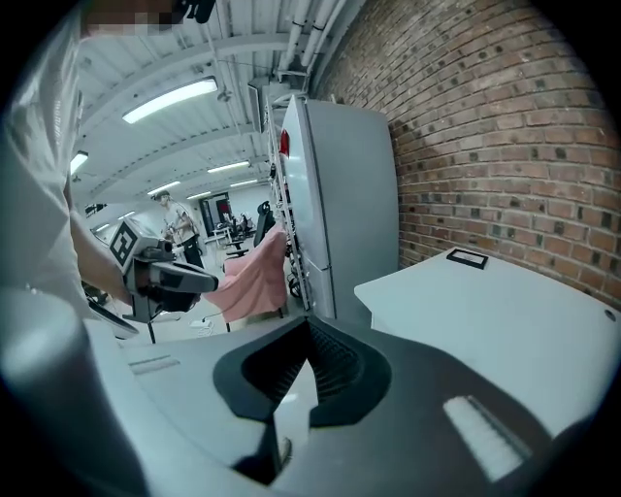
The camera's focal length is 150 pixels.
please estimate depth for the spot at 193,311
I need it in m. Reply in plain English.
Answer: 1.60 metres or so.
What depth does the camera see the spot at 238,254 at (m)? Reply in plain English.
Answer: I'd estimate 1.56 metres.
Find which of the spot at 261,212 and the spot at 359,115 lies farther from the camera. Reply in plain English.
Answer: That would be the spot at 261,212.
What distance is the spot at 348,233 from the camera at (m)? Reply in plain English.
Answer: The camera is 0.73 metres from the spot at 348,233.
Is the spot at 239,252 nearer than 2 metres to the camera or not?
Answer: yep
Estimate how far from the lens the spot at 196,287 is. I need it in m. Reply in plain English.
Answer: Roughly 0.19 metres.
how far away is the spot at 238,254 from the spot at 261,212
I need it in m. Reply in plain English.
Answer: Estimated: 0.66 metres.
